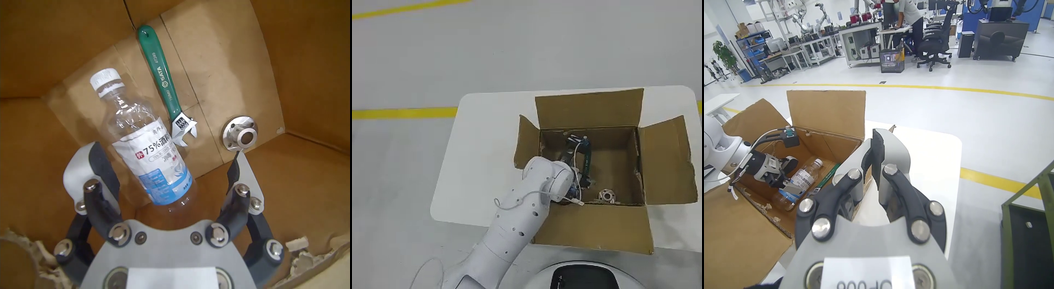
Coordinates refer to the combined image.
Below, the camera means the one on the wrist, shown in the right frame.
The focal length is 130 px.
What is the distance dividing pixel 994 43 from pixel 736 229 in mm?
3711

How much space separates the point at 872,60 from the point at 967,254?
356.4 cm

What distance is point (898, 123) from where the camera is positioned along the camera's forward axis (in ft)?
5.052

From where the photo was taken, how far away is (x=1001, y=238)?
67.2 cm

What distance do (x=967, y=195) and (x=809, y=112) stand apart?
42.97 inches

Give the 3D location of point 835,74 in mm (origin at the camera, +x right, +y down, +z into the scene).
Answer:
(-953, -1697, 3330)

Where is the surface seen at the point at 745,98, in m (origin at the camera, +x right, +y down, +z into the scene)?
(-3.551, -1.197, 3.479)

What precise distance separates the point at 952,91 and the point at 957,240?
1806 mm

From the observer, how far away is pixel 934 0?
3.235 meters

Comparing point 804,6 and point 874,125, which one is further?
point 804,6

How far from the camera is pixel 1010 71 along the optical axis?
6.383ft

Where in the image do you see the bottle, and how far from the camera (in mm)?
[799, 180], 408 mm

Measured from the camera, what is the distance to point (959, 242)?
71.6 centimetres

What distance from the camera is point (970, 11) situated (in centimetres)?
242.3

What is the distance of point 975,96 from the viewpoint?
164.0 cm

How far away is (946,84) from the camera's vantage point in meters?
1.992

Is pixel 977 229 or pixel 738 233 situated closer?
pixel 738 233

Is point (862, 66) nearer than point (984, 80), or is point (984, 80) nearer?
point (984, 80)
